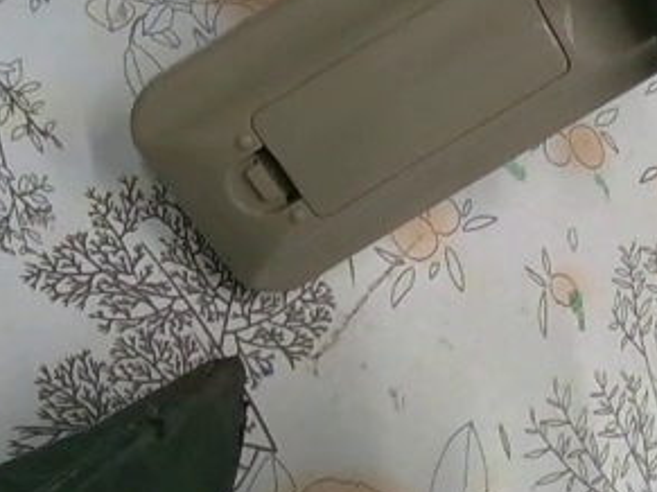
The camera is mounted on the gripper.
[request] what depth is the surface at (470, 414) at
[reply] Around 20.0 centimeters
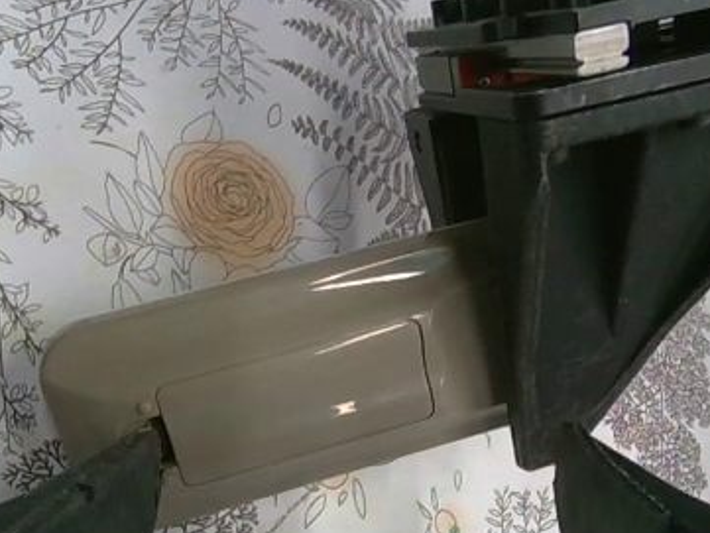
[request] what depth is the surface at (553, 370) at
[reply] Around 16.0 centimeters
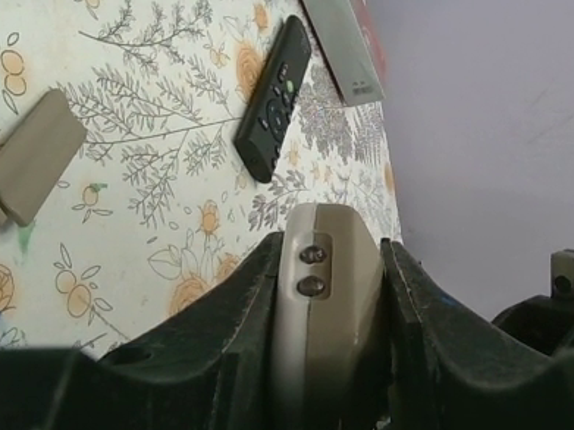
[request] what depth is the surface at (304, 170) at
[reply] Around 46.1 centimeters
